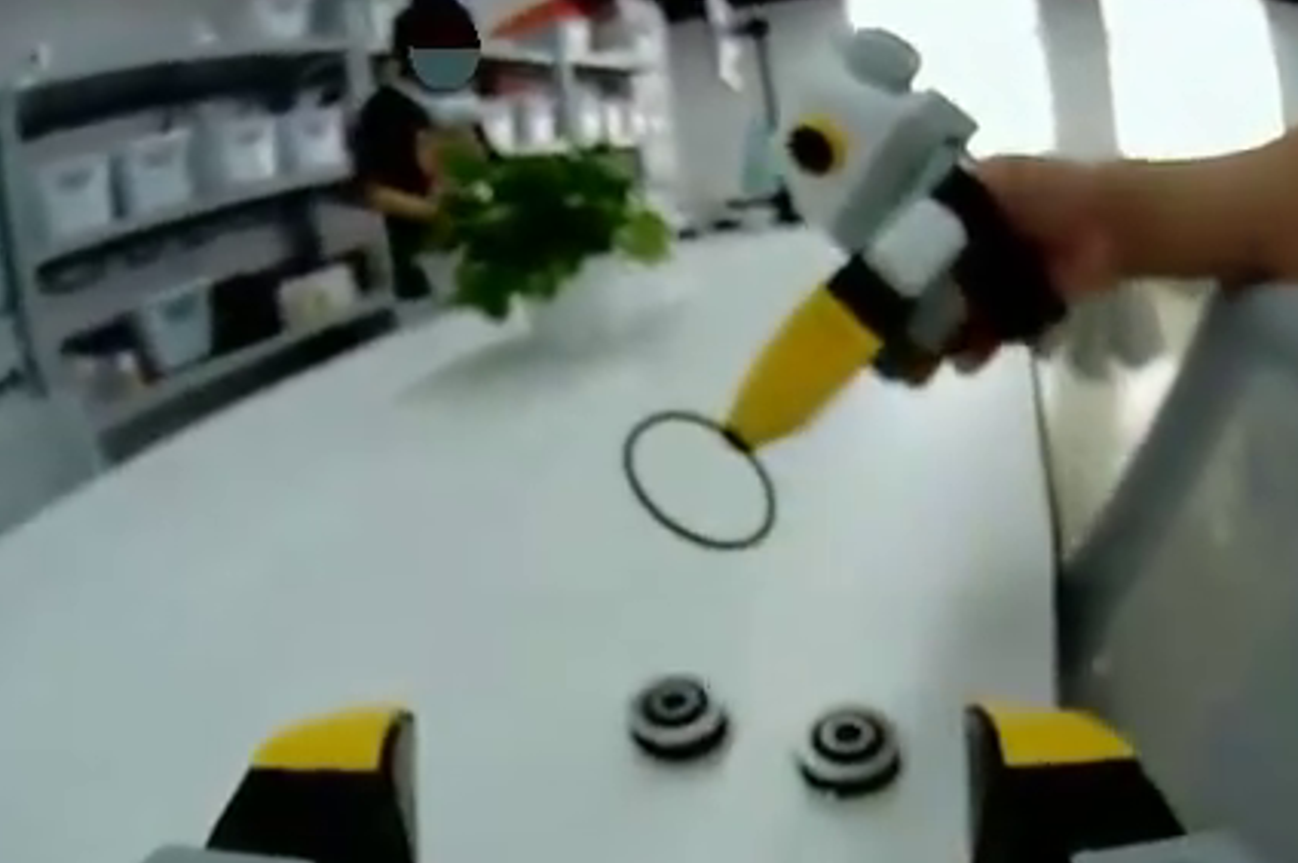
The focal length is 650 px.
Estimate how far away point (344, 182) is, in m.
2.530
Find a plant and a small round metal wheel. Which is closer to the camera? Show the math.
Plant: pixel (525, 218), depth ≈ 80.0 cm
Small round metal wheel: pixel (852, 760), depth ≈ 22.3 cm
Comparison: 22.3 < 80.0
Answer: small round metal wheel
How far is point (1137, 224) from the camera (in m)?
0.220
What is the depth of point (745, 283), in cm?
119.8
